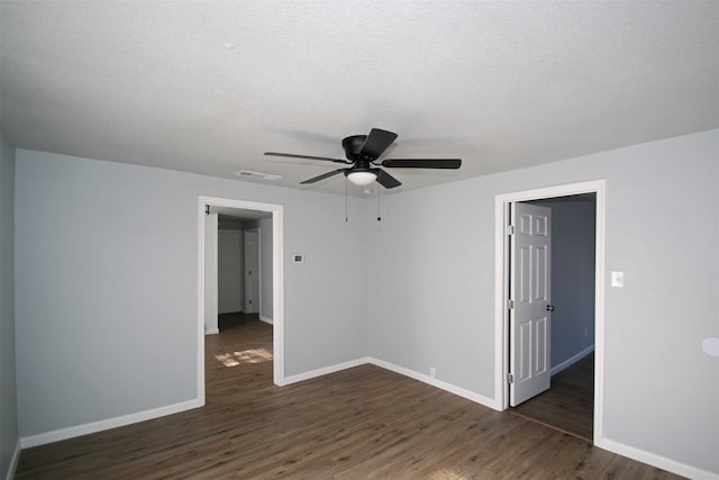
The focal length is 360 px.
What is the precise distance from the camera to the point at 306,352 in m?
4.69

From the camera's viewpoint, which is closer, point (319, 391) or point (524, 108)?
point (524, 108)

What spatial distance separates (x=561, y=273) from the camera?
16.5ft

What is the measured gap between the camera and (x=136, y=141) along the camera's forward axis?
8.93 feet

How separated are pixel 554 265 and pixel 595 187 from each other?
213 cm

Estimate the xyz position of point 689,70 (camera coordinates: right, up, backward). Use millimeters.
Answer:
(1496, 770, -1647)

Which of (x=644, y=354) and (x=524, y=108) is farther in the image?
(x=644, y=354)

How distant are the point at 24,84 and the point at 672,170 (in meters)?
4.05

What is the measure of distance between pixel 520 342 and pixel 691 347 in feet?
4.93

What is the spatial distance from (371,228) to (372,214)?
0.21m

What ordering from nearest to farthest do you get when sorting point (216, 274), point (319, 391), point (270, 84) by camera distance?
1. point (270, 84)
2. point (319, 391)
3. point (216, 274)

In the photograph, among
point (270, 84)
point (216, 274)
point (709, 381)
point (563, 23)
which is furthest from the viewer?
point (216, 274)

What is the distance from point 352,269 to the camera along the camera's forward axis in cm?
520

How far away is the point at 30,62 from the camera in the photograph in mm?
1588

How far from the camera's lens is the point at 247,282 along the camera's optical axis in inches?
370

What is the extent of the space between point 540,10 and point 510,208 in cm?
276

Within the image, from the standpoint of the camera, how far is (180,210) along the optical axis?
3.72 m

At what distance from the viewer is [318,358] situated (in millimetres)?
4812

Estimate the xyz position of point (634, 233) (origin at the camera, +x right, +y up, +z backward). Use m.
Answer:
(2.15, 0.05, -2.84)

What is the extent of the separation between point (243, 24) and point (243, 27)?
21 millimetres

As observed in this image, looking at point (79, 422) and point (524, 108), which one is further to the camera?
point (79, 422)

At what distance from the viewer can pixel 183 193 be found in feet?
12.3

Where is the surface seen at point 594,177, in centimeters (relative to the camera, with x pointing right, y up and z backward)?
(198, 53, -306)
